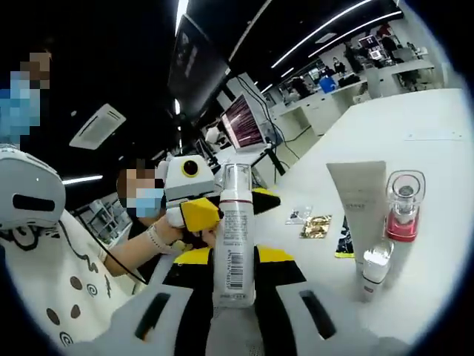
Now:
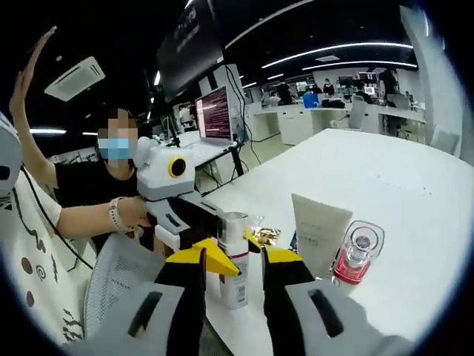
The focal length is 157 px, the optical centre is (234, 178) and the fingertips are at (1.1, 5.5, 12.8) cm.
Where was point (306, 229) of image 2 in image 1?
[349, 195]
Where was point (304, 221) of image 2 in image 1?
[345, 188]
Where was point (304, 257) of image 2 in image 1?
[356, 228]
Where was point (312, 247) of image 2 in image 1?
[360, 213]
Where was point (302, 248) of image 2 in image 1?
[351, 218]
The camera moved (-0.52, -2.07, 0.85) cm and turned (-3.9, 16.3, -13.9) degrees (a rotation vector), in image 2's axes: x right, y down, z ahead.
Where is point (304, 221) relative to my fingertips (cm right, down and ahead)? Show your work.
Same point in image 1: (345, 188)
Lens distortion: significant, but it mostly cancels in the depth
Corrected for the turn = (345, 188) rotated by (3.9, -16.3, 13.9) degrees = (284, 194)
Shift in y = 194 - 221 = -27 px
Pixels from centre = 194 - 178 = 16 px
Depth = (focal length * move down - pixels from centre * move ahead) / shift = (157 * (-2.07) - 16 * 0.85) / (-27) = (-324.99 - 13.6) / (-27) = -338.59 / (-27) = 12.5 cm
Right of the camera ~ 6.2 cm
Down from the camera ~ 3.8 cm
From the fingertips = (right, down, depth) - fingertips = (6.2, 3.8, 12.5) - (1.1, 5.5, 12.8) = (5.1, -1.7, -0.3) cm
Would the fingertips close on that exact spot? no
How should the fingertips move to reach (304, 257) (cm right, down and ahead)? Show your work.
Same point in image 1: (356, 228)
Lens distortion: too large to triangulate
Depth ~ 14.9 cm
Right of the camera ~ 8.0 cm
Down from the camera ~ 9.0 cm
From the fingertips = (right, down, depth) - fingertips = (8.0, 9.0, 14.9) - (1.1, 5.5, 12.8) = (6.9, 3.5, 2.1) cm
Would the fingertips close on that exact spot? no
